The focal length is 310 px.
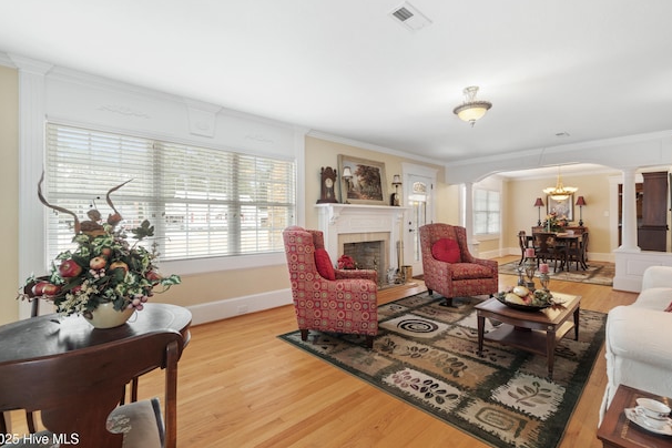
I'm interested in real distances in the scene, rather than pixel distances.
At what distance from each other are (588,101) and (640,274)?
3242mm

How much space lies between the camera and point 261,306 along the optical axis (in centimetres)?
403

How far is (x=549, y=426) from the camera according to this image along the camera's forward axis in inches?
70.9

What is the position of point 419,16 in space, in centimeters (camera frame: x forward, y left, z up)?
(200, -54, 134)

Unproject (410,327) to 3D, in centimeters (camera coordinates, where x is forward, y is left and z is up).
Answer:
(335, -81, -112)

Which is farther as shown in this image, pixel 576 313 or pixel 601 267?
pixel 601 267

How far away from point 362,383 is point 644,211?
24.1ft

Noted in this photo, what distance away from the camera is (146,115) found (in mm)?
3160

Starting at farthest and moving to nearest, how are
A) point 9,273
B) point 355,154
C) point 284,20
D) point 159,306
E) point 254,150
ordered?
1. point 355,154
2. point 254,150
3. point 9,273
4. point 284,20
5. point 159,306

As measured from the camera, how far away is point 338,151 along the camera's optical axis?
4948mm

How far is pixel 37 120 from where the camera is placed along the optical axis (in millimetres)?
2579

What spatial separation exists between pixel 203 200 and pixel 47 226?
4.46 feet

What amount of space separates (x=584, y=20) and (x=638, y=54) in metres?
0.89

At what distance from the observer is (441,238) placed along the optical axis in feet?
15.2

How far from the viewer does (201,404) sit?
2.04 m

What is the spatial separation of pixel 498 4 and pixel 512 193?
9.17 meters

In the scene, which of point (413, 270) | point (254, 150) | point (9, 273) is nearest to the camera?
point (9, 273)

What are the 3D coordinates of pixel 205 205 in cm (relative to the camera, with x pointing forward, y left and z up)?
(359, 152, 21)

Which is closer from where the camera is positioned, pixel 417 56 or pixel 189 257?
pixel 417 56

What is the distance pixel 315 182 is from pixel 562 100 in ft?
10.3

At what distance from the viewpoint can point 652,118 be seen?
4.06 metres

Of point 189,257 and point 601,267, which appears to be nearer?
point 189,257

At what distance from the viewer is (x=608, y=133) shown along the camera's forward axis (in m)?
4.78
